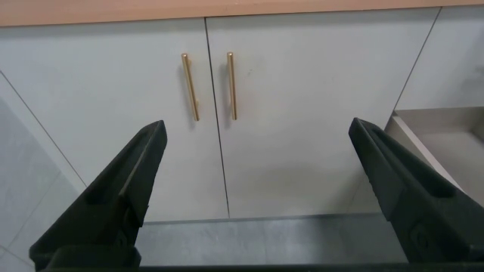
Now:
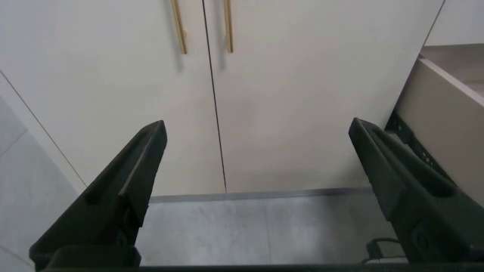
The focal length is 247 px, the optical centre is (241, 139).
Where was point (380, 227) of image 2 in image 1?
[366, 251]
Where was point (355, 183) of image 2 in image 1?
[345, 209]
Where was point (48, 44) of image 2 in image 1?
[85, 113]
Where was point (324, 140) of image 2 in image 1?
[314, 177]
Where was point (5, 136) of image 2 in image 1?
[46, 181]
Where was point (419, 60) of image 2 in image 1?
[392, 117]
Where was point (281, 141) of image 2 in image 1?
[277, 178]
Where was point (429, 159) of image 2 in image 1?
hidden
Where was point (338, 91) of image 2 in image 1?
[325, 141]
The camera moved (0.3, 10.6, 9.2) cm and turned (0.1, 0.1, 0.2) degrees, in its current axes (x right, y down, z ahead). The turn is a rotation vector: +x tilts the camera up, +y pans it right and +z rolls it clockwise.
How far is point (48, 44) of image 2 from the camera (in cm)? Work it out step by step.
Match in image 1: (85, 113)
Lens distortion: small
Corrected for the turn = (85, 113) rotated by (-0.1, -0.1, -0.2) degrees = (84, 114)
Disparity in y = 114 − 44 = 70 px
Pixels from centre = 114 − 139 = -25 px
Depth = (focal length × move down − pixels from centre × move ahead) ÷ disparity = (247 × 10.6 − (-25) × 9.2) ÷ 70 = (2618.2 − (-230)) ÷ 70 = 2848.2 ÷ 70 = 40.7 cm
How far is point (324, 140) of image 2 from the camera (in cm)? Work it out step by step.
Match in image 1: (314, 177)
Lens distortion: small
Corrected for the turn = (314, 177) rotated by (-0.1, -0.1, -0.2) degrees = (314, 177)
Disparity in y = 177 − 140 = 37 px
Pixels from centre = 177 − 139 = 38 px
Depth = (focal length × move down − pixels from centre × move ahead) ÷ disparity = (247 × 10.6 − 38 × 9.2) ÷ 37 = (2618.2 − 349.6) ÷ 37 = 2268.6 ÷ 37 = 61.3 cm
